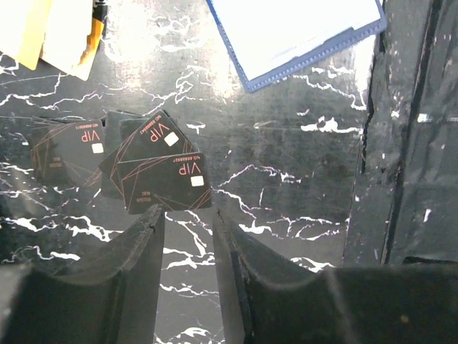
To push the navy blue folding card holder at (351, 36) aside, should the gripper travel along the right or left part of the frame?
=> right
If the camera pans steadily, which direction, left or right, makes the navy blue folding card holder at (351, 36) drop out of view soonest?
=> left
